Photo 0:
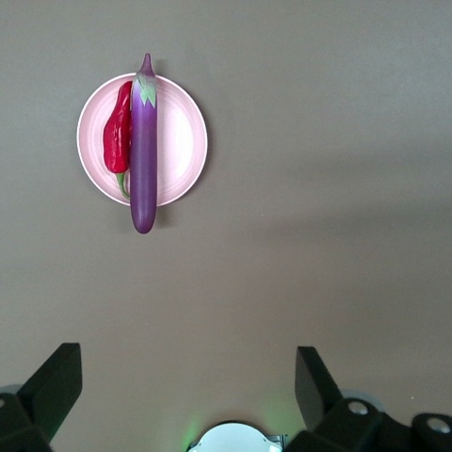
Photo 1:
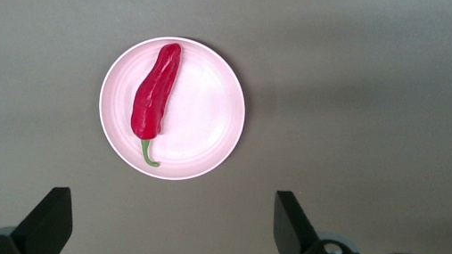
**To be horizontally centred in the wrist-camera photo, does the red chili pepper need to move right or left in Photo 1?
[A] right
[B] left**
[A] right

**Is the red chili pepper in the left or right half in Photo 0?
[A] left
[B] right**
[A] left

